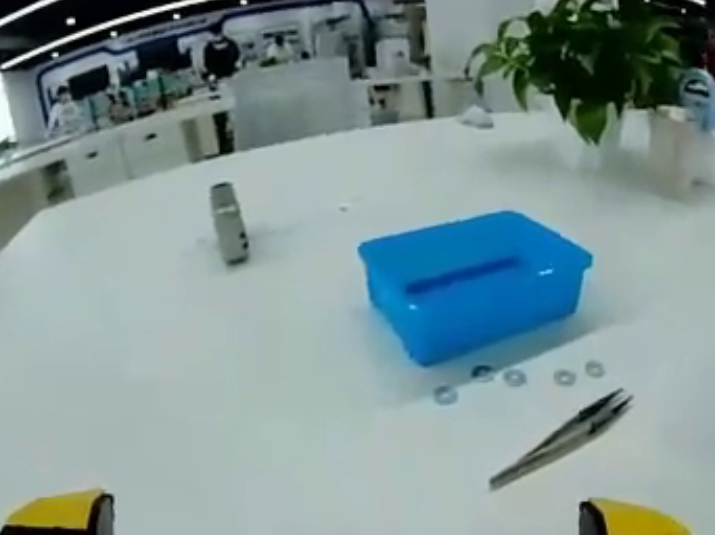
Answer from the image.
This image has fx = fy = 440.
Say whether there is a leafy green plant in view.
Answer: Yes, there is a leafy green plant in view.
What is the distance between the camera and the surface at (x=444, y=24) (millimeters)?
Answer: About 3049 millimeters
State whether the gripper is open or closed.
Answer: It is open.
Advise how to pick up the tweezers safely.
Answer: Grip them around the middle of the arms, keeping clear of the pointed tips.
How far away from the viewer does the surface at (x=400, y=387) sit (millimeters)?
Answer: About 299 millimeters
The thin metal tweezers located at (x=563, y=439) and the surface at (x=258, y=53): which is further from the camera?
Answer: The surface at (x=258, y=53)
